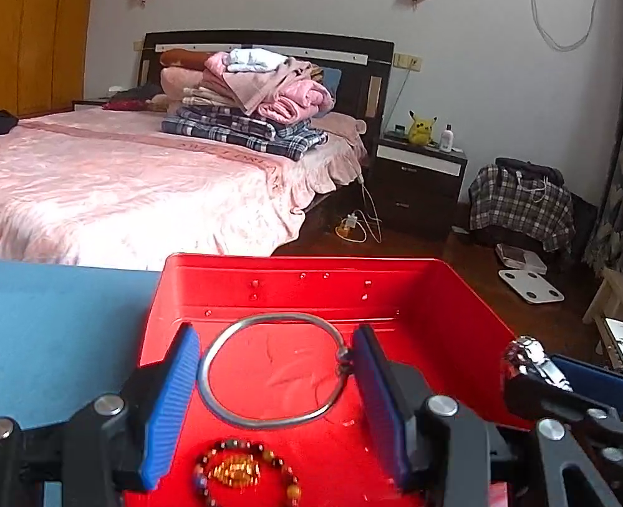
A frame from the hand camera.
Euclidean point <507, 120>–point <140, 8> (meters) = 2.93
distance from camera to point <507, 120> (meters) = 2.02
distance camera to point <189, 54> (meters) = 1.61
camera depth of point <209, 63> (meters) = 1.26
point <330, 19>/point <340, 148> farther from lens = point <330, 19>
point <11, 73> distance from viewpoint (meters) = 2.17
